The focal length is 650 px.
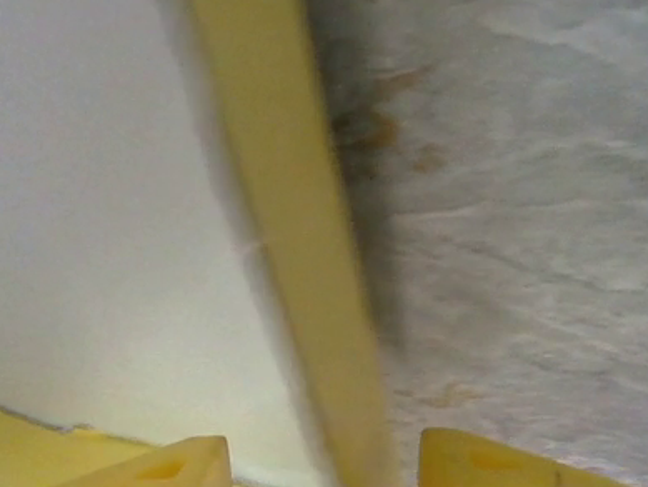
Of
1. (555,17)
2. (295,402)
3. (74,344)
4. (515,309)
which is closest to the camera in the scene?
(555,17)

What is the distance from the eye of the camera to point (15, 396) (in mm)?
166

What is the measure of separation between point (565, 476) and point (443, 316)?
0.098 feet

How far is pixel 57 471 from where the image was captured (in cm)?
15.2

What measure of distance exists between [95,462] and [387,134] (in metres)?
0.111

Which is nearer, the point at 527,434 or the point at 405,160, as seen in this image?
the point at 405,160

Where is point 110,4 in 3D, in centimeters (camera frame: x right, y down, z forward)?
(-2.8, -3.2, 8.4)

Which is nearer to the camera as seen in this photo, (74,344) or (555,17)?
(555,17)

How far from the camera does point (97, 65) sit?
0.091 meters

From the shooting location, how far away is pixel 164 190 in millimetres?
100

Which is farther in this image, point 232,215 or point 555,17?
point 232,215

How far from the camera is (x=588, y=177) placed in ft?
0.257

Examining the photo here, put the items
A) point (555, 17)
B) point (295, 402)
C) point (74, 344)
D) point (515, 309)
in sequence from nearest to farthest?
point (555, 17) → point (515, 309) → point (295, 402) → point (74, 344)

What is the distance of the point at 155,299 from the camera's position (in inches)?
4.56

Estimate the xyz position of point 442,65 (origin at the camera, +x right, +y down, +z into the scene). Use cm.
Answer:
(1.4, -2.1, 7.7)

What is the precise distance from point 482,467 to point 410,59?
0.165ft

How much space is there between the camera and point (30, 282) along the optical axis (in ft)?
0.430

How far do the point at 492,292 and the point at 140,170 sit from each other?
0.182 feet

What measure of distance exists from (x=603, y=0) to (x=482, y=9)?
1.3 centimetres

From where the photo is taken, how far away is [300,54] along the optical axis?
0.258 ft

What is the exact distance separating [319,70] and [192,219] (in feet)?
0.104

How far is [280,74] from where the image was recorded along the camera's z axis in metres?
0.076

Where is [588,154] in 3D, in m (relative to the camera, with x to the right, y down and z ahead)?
(0.031, -0.011, 0.077)
